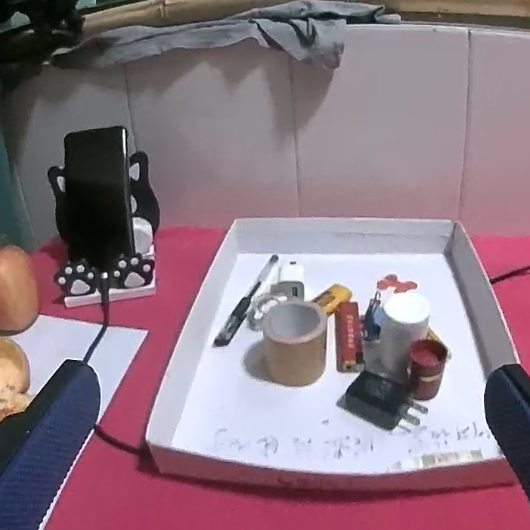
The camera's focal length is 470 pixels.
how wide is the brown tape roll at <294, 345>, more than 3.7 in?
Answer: no
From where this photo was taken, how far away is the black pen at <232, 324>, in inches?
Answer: 16 in
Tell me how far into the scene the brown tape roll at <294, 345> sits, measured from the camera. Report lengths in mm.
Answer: 329 mm
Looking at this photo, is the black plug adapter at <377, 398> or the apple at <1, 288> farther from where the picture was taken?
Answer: the apple
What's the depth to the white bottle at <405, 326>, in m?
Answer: 0.33 m
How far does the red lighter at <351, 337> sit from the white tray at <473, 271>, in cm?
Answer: 15 cm
